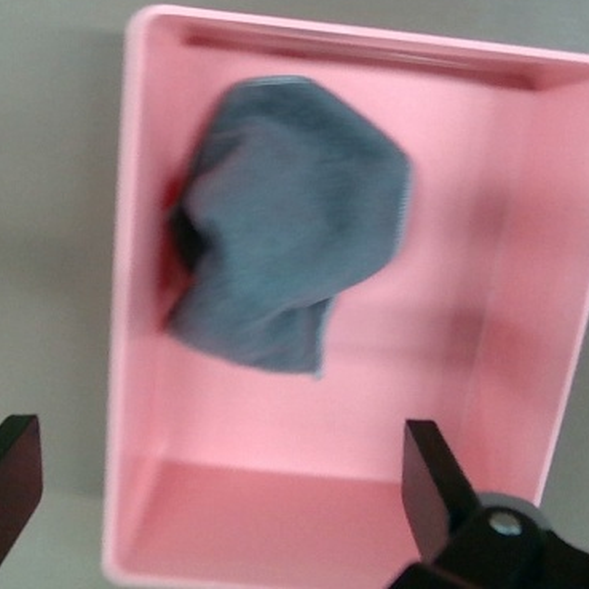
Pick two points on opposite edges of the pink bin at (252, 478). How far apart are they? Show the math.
Actual size ~ 24.6 cm
Opposite edges: (113, 293), (585, 321)
Size in pixels = sqrt((585 - 113)**2 + (321 - 293)**2) = 473 px
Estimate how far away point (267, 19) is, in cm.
28.2
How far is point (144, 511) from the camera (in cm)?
39.4
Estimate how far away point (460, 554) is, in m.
0.096
